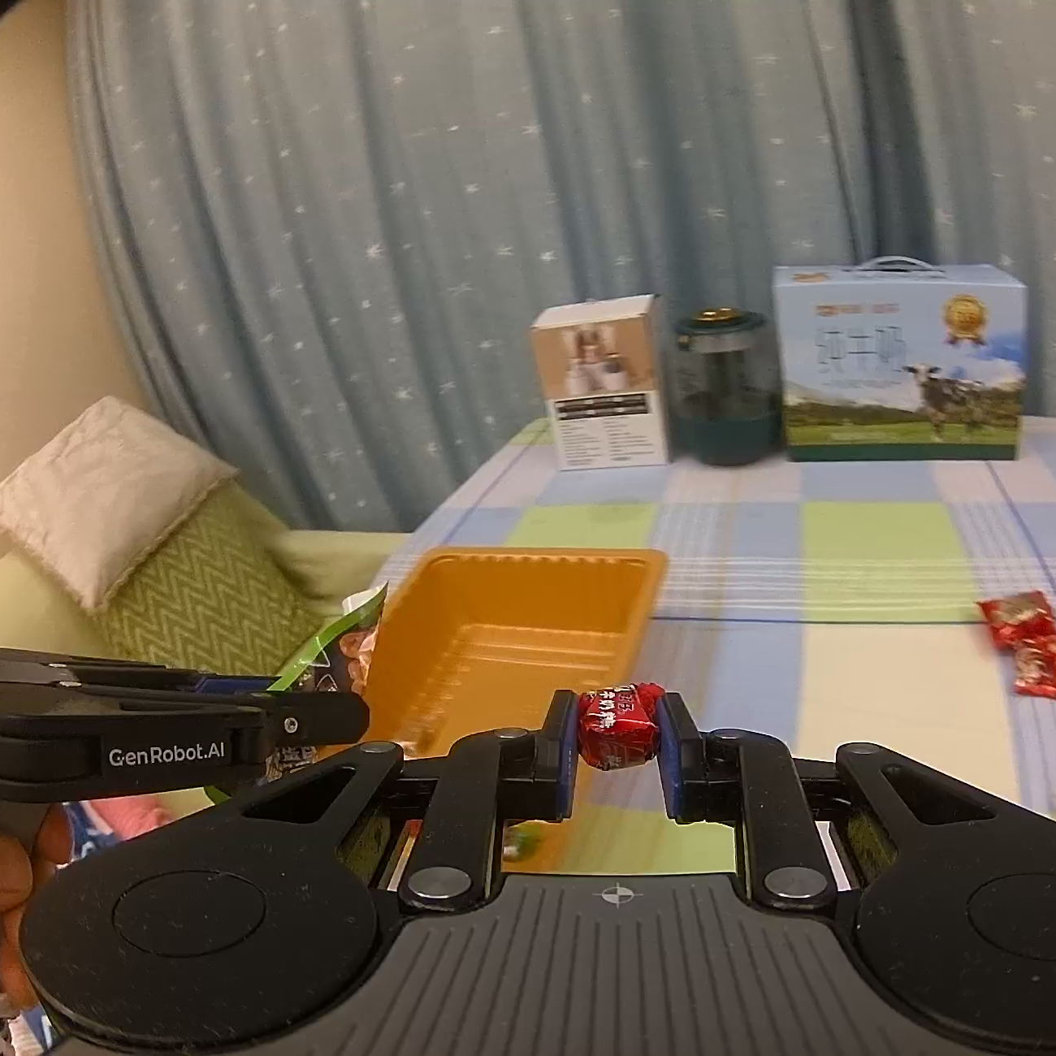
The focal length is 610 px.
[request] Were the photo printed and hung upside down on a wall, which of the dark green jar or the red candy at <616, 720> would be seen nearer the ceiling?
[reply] The red candy.
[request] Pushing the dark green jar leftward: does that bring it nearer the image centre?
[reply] Yes.
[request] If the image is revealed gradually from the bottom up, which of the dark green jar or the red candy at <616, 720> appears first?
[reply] The red candy.
